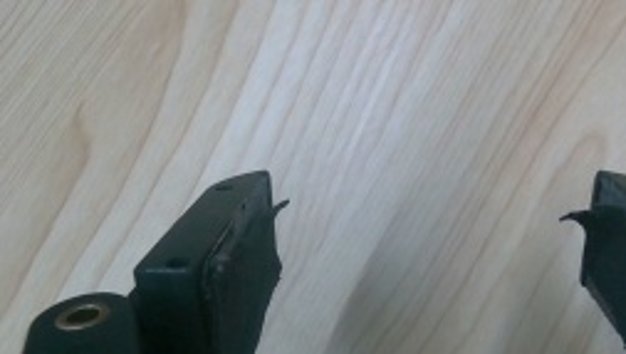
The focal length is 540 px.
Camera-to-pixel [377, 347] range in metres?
Roughly 0.119 metres.
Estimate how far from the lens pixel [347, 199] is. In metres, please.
About 0.134 metres from the camera.
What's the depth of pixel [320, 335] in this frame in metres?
Somewhere near 0.123 metres.
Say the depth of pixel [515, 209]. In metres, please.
Somewhere near 0.121 metres.
